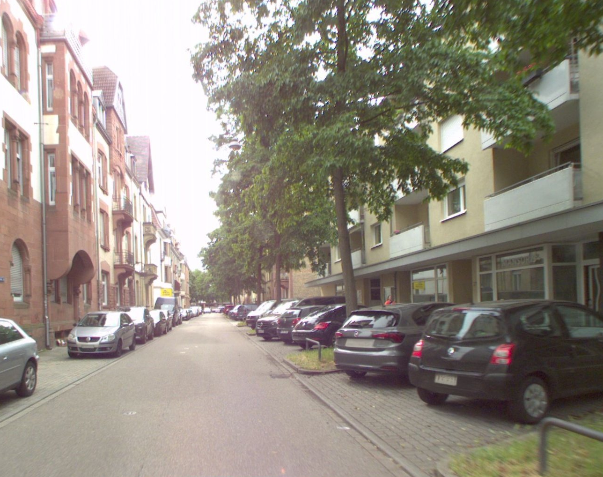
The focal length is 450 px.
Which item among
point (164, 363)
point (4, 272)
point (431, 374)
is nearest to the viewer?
point (431, 374)

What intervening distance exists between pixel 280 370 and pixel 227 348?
5.85 metres

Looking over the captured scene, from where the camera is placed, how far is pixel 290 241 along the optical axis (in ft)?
83.5

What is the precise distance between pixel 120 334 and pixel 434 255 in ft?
38.9

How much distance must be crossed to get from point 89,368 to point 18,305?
517 centimetres

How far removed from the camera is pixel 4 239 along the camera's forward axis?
505 inches

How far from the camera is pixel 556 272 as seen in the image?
15452 millimetres

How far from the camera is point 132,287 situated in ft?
113

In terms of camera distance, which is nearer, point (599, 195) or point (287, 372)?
point (287, 372)

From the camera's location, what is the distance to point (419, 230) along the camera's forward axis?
22113 millimetres

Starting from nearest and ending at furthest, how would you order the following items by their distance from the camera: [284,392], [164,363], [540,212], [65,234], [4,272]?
[284,392] → [164,363] → [4,272] → [540,212] → [65,234]

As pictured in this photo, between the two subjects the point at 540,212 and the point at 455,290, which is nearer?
the point at 540,212

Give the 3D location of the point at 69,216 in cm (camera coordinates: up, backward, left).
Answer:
(90, -1639, 898)

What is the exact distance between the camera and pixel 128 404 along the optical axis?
644 centimetres

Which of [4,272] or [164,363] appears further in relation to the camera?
[4,272]

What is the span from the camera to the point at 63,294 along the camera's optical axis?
1866cm

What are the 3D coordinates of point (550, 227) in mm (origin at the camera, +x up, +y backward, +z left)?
(127, -12686, -5873)

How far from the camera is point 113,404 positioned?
21.1ft

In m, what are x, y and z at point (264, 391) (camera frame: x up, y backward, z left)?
(-2.72, -7.92, 0.69)

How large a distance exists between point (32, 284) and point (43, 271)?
1153 mm

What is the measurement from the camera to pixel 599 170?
13.3 m

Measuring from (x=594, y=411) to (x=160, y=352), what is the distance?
39.8 ft

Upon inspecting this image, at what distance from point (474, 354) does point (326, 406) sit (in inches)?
86.8
